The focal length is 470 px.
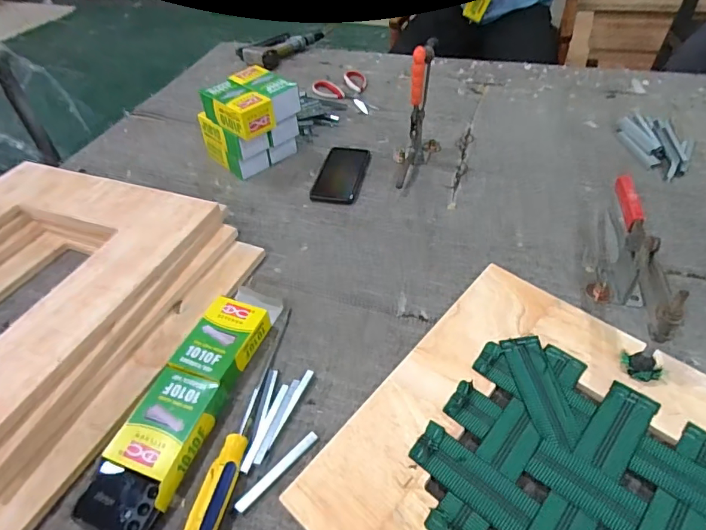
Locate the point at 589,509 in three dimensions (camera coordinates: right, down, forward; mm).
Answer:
(216, 223, 426)

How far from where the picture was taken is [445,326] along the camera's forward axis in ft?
1.900

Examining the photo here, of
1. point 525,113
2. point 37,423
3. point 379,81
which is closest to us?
point 37,423

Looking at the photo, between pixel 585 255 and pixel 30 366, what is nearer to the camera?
pixel 30 366

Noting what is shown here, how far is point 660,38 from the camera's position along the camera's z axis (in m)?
1.558

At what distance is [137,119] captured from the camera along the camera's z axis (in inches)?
40.55

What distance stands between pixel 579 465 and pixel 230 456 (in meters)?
0.346

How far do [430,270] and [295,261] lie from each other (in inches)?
7.86

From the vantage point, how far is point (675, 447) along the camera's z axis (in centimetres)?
46.1

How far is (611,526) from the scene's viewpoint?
0.416m

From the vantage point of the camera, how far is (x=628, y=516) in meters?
0.420

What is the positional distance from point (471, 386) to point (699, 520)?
0.223 m

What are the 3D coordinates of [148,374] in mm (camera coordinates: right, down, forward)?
(-246, 131, 561)

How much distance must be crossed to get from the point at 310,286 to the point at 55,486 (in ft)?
1.182

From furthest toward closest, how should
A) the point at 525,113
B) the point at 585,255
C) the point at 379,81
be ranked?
1. the point at 379,81
2. the point at 525,113
3. the point at 585,255

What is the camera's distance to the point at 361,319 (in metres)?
0.608

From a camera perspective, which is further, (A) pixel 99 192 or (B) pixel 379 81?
(B) pixel 379 81

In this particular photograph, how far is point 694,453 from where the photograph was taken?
45.5 cm

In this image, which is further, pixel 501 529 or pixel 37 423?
pixel 37 423

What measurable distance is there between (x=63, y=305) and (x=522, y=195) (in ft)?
2.265

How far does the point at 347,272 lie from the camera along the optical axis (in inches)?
26.38

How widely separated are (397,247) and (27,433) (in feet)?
1.642

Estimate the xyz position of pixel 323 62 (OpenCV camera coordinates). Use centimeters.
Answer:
(-7.5, -52.0, 119.7)
